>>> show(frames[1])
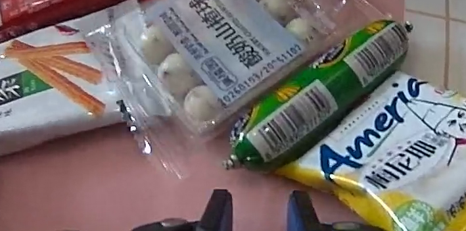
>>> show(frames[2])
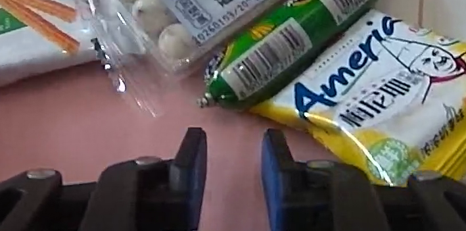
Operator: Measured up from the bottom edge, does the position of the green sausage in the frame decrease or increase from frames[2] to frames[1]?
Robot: decrease
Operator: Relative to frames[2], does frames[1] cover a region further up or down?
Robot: up
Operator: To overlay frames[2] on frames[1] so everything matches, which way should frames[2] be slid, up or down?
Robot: down
